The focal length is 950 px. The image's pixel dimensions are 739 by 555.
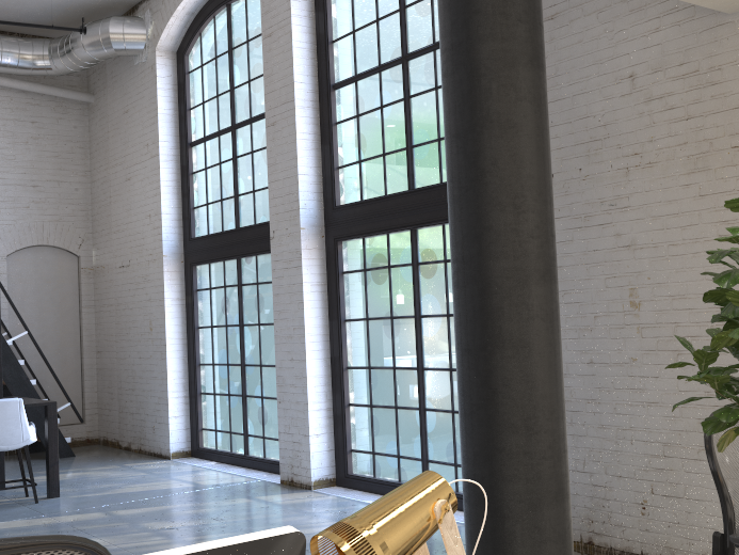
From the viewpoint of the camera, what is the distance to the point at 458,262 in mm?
4612

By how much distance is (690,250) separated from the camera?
5.17 metres

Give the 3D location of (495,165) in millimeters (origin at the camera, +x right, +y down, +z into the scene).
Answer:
(600, -531, 4484)

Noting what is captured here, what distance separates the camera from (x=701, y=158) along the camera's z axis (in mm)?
5109

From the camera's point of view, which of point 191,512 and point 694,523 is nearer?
point 694,523

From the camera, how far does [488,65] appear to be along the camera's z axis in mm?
4504

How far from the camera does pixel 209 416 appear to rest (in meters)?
10.8

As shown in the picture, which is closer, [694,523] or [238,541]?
[238,541]

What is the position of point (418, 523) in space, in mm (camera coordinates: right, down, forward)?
(76, 377, 1454)

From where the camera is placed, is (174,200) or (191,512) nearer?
(191,512)

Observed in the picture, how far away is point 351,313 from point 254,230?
184cm

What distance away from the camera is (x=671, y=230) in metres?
5.28

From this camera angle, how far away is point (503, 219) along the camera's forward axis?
4.47m

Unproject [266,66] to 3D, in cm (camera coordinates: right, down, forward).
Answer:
(-98, -200, 899)

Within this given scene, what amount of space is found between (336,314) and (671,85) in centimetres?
408

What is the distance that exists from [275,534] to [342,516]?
243 inches

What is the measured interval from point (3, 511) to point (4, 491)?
114cm

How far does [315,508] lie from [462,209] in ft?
12.5

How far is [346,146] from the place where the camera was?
8479mm

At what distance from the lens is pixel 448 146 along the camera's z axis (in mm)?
4677

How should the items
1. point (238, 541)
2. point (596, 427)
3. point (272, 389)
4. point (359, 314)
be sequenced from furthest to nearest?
1. point (272, 389)
2. point (359, 314)
3. point (596, 427)
4. point (238, 541)

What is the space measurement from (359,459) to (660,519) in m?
3.48

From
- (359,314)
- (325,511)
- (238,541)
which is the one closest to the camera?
(238,541)
